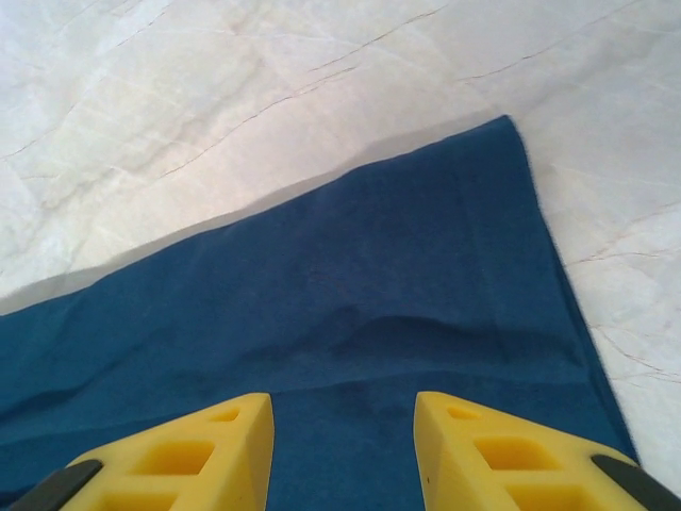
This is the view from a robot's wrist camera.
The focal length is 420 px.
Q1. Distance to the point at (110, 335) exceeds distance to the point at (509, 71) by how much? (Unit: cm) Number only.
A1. 5.4

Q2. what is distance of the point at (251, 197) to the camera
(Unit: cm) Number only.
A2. 20.2

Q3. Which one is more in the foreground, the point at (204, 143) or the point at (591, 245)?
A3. point at (591, 245)

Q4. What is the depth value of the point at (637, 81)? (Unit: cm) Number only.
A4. 15.6

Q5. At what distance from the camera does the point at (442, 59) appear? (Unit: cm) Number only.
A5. 17.5

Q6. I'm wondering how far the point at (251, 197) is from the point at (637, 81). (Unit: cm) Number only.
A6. 16.5

